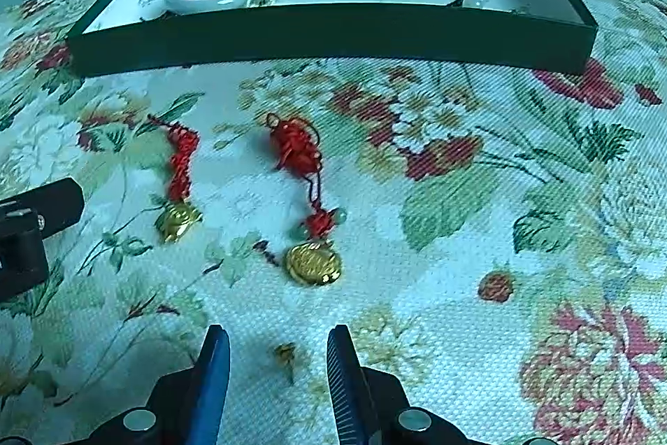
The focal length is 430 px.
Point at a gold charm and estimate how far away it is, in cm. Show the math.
Position in the image: (312, 262)
Endpoints: (284, 263), (341, 263)
Size in pixels = 341 - 284 = 57 px
Real size ≈ 2.1 cm
Depth = focal length · real size / size in pixels = 430 · 2.1 / 57 = 15.8 cm
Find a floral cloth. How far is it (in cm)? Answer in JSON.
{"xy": [603, 262], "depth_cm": 13.7}
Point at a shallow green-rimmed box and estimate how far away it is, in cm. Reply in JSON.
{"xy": [125, 31], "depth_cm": 23.2}
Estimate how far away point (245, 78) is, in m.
0.23
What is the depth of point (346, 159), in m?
0.19
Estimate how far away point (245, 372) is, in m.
0.14
